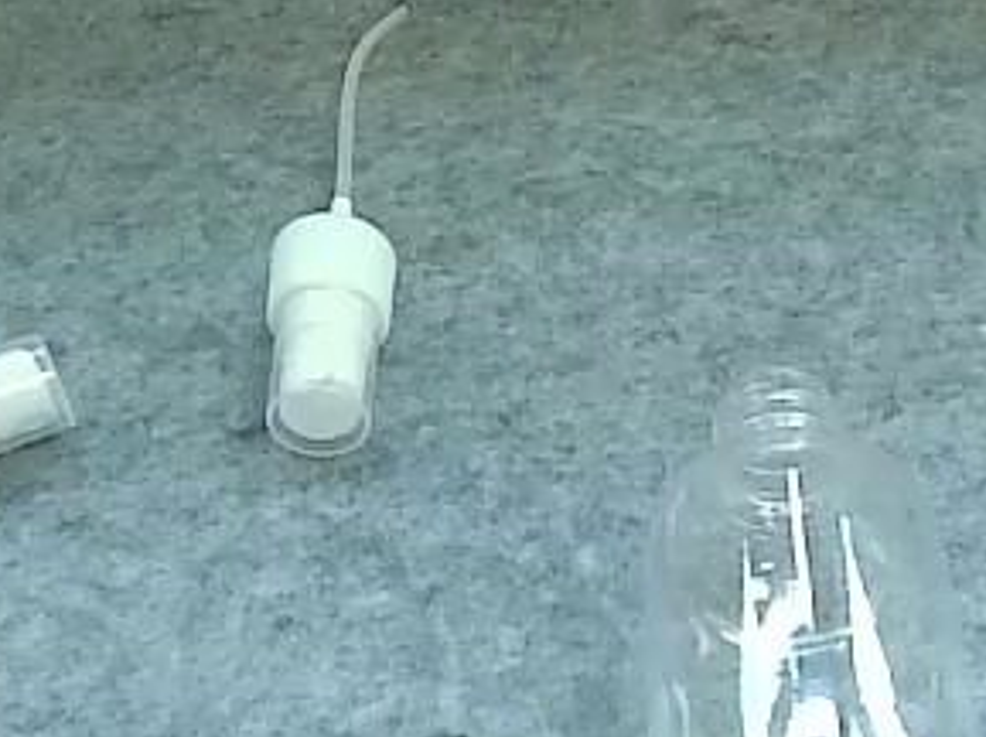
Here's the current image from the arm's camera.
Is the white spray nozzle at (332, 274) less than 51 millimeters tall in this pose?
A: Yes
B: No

A

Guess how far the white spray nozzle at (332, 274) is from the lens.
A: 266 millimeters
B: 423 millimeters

A

